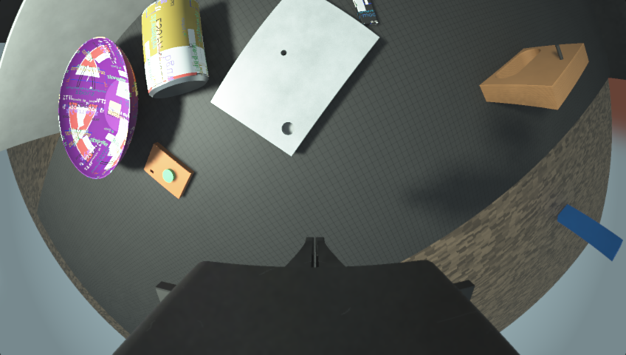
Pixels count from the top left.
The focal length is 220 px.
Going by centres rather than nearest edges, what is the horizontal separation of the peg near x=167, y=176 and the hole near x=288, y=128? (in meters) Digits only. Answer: 0.18
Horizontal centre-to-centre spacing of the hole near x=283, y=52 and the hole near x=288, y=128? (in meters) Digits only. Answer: 0.09
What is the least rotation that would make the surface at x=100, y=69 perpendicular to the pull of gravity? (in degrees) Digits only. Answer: 45
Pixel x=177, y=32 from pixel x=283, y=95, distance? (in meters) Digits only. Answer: 0.14
